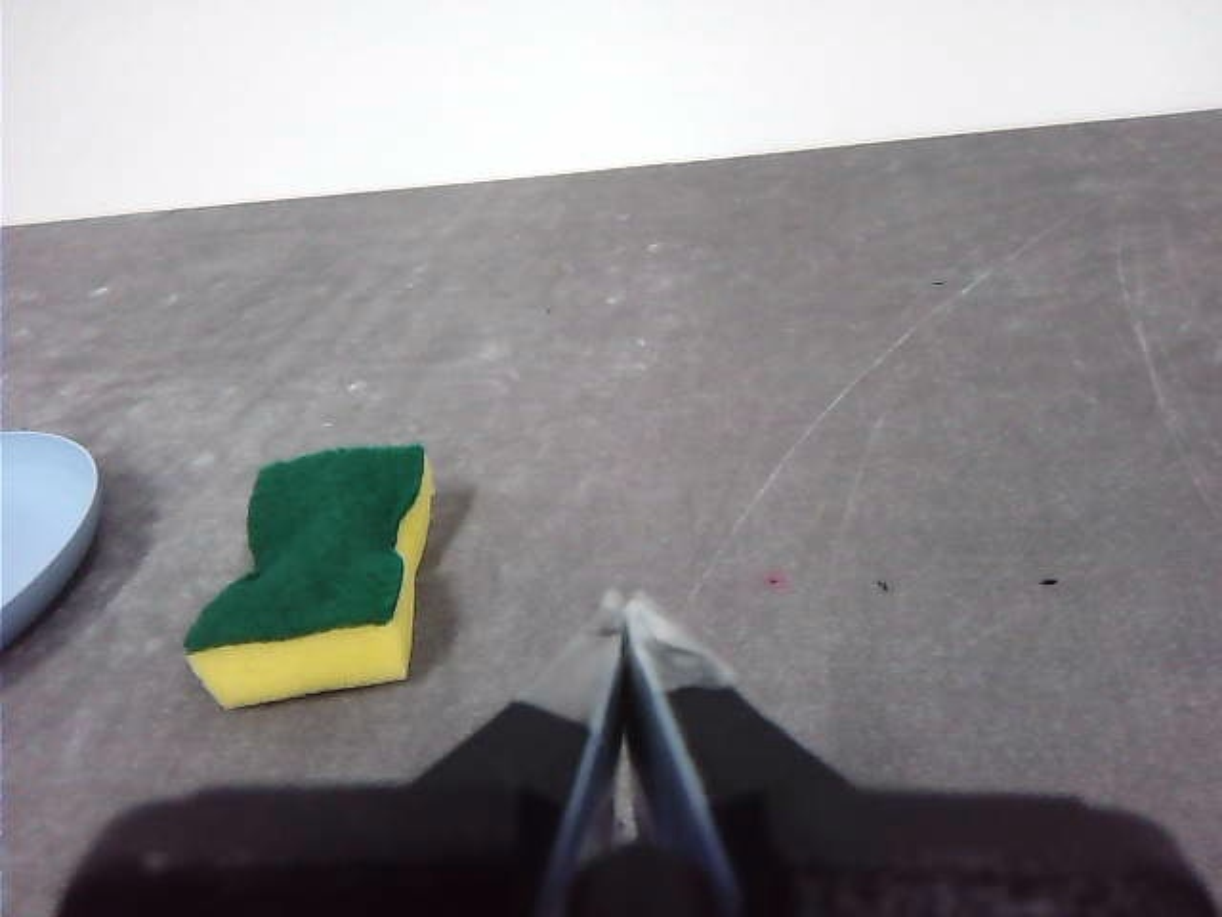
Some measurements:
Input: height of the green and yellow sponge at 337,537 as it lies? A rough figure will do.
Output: 4 cm
